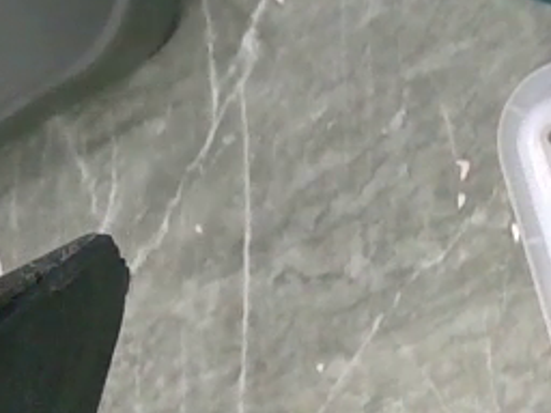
<question>What's the 3D distance the spot at pixel (199, 188) to the spot at pixel (196, 368)? Answer in a sentence.</question>
<answer>My estimate is 10.2 centimeters.</answer>
<question>Depth estimate for the spot at pixel (97, 134), please. Answer in a sentence.</question>
<answer>It's about 54.2 centimeters away.</answer>
<question>Tell me the distance from the viewpoint to the spot at pixel (373, 334). Answer in a sentence.</question>
<answer>It's roughly 43.6 centimeters from the lens.</answer>
<question>Does the camera see the spot at pixel (136, 214) from a shorter distance than the spot at pixel (360, 319)?</question>
<answer>no</answer>
<question>How far back from the lens is the spot at pixel (196, 368)? Answer in a sentence.</question>
<answer>The spot at pixel (196, 368) sits about 49.8 centimeters away.</answer>
